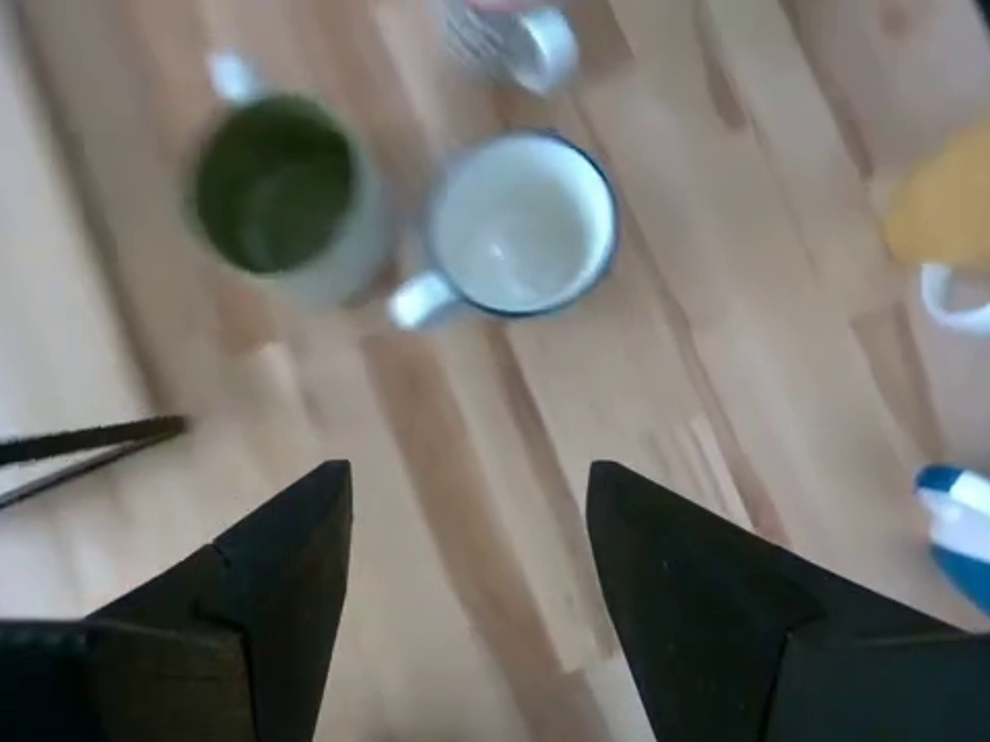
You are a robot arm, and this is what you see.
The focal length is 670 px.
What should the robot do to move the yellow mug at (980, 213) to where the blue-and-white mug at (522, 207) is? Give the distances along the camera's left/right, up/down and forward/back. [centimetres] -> 20.4 left, 0.6 up, 1.8 forward
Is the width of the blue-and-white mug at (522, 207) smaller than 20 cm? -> Yes
